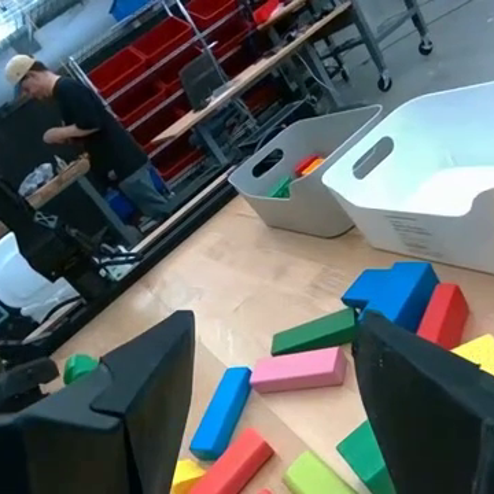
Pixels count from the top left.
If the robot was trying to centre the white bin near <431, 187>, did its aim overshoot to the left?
yes
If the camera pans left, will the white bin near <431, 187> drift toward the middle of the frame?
no
